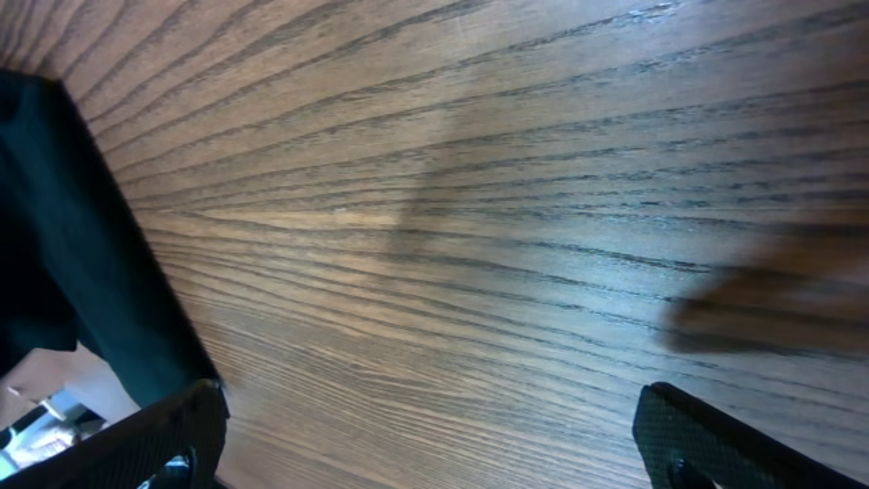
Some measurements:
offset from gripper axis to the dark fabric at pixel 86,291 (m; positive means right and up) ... [-0.197, -0.057]
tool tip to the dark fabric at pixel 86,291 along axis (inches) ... 5.5
